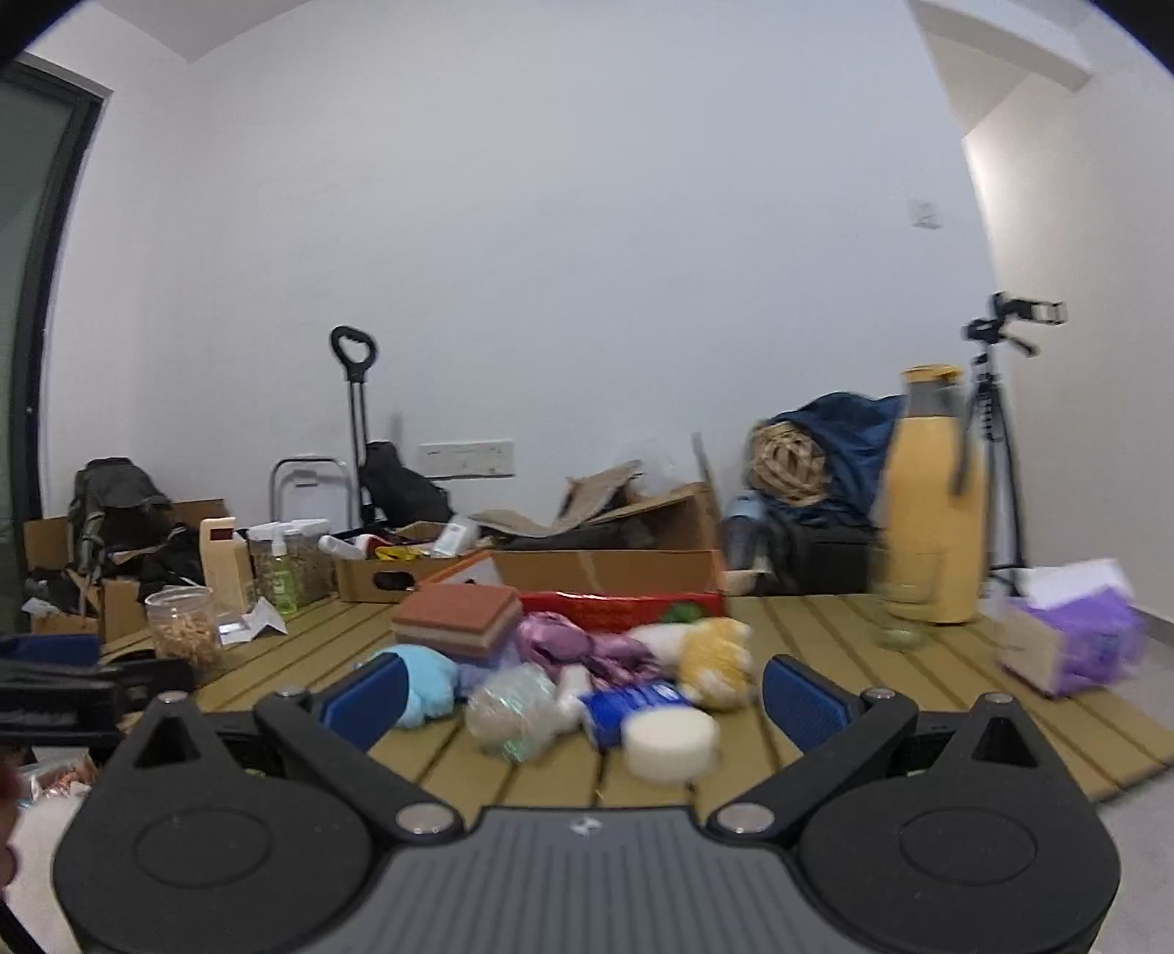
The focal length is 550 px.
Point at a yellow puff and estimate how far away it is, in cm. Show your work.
Pixel: (715, 667)
Edge pixels: (679, 663), (752, 663)
Size in the image = 752 - 679 = 73 px
Actual size ≈ 5.9 cm
Distance = focal length * actual size / size in the image = 550 * 5.9 / 73 = 44.5 cm
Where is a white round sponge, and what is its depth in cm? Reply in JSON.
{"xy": [670, 743], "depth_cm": 32.3}
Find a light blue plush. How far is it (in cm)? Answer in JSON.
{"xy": [434, 674], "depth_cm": 42.1}
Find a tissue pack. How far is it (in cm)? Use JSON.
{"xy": [1041, 637], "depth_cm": 34.6}
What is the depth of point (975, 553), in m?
0.54
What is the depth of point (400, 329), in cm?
133.8
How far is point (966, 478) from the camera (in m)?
0.50
